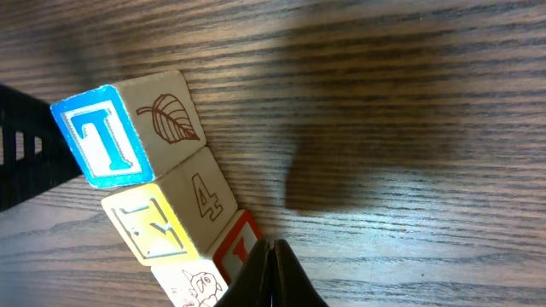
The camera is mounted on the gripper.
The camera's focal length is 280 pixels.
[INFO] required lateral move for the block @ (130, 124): Left.
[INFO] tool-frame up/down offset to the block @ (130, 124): Up by 4.6 centimetres.
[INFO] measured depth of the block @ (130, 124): 7.8 centimetres.
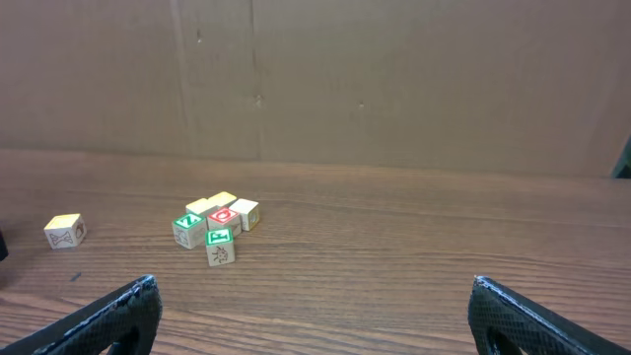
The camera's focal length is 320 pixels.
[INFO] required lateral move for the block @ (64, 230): Left.
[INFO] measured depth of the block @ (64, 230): 38.9 centimetres.
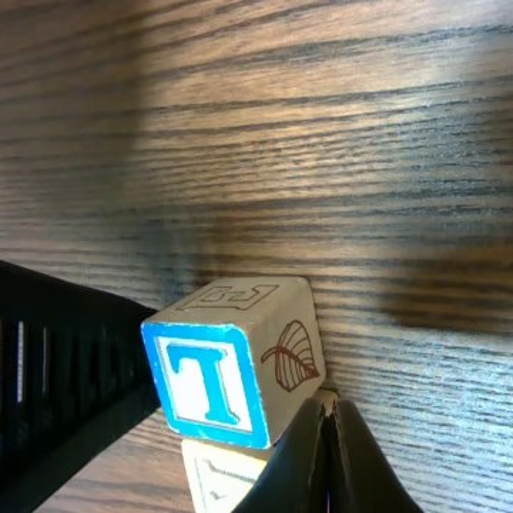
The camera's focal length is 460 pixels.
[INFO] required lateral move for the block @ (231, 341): Left.
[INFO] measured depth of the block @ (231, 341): 9.6 centimetres.
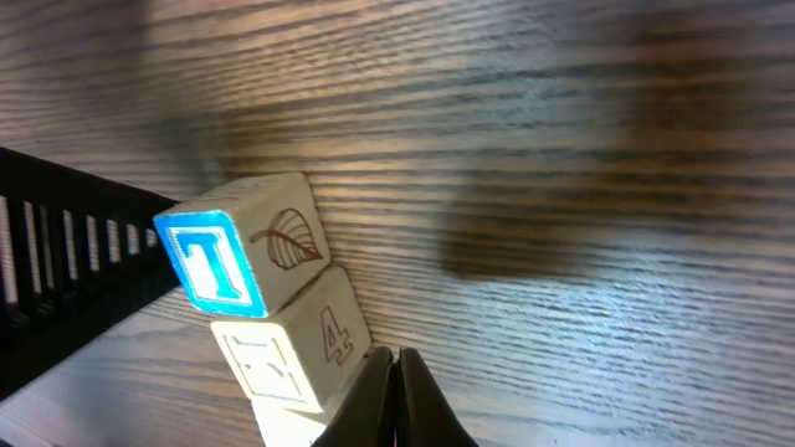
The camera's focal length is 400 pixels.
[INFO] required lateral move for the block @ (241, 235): Left.
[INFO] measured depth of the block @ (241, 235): 9.6 centimetres.
